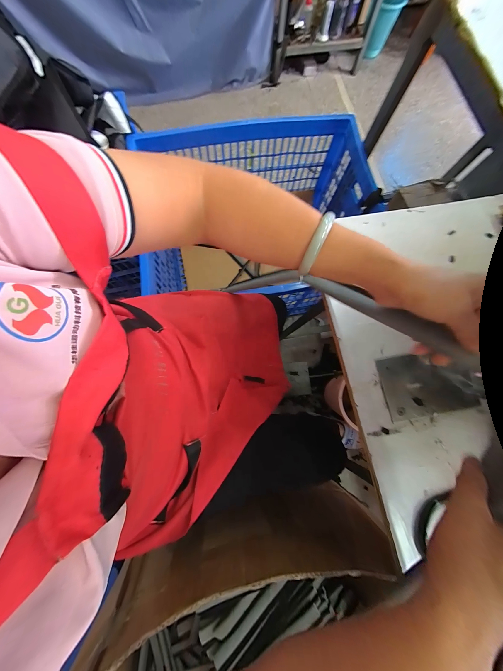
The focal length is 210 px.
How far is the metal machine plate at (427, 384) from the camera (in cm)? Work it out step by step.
Edge pixels: (389, 415), (479, 397)
True size: about 13.8 cm
Size in the image = sqrt((479 - 389)^2 + (415 - 397)^2) = 92 px
Depth = focal length * true size / size in the image = 210 * 13.8 / 92 = 31.5 cm
